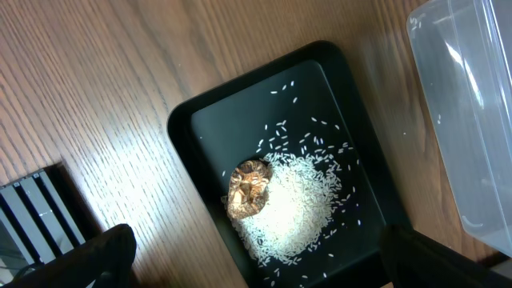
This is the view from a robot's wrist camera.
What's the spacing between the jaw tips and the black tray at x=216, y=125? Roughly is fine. 0.20 metres
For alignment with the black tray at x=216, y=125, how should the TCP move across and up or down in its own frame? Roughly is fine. 0.04 metres left, 0.03 metres down
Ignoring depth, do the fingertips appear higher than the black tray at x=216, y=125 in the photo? no
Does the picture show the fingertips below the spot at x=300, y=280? no
